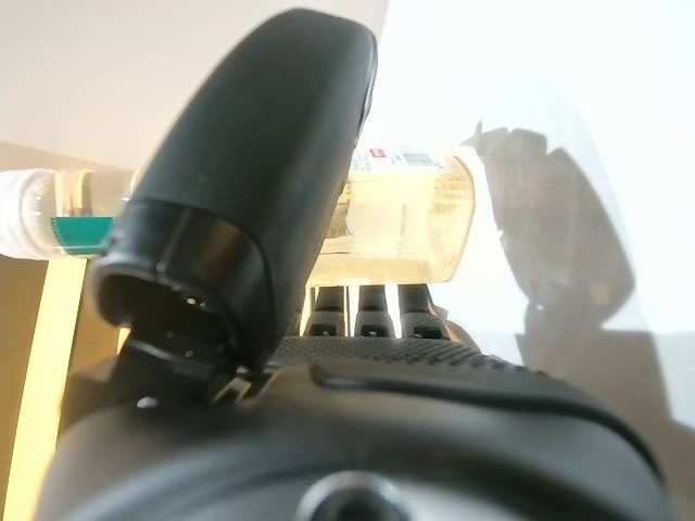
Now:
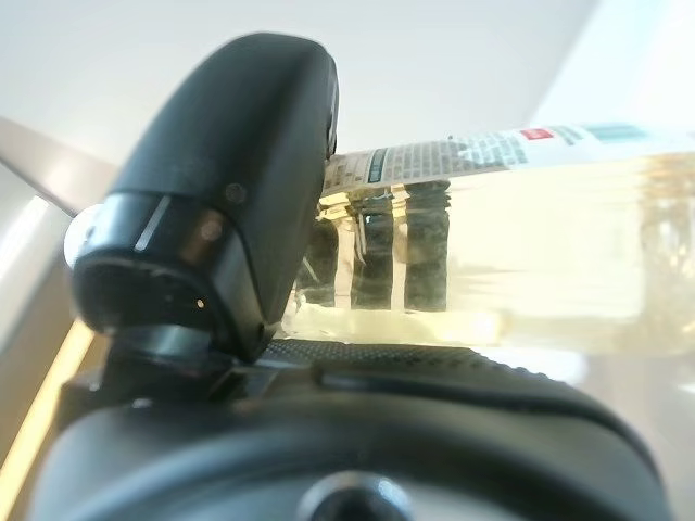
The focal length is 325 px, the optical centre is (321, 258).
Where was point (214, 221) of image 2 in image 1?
moved
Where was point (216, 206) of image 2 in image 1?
on the gripper
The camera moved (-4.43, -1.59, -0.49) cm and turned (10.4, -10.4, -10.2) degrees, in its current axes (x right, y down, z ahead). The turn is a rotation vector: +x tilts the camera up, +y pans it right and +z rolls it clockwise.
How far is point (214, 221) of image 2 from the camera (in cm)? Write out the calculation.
Match in image 1: it moved, so can't triangulate
Estimated depth ≈ 4.7 cm
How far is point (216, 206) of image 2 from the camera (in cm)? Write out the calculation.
Match in image 1: it moves with the camera, so can't triangulate
Estimated depth ≈ 4.8 cm
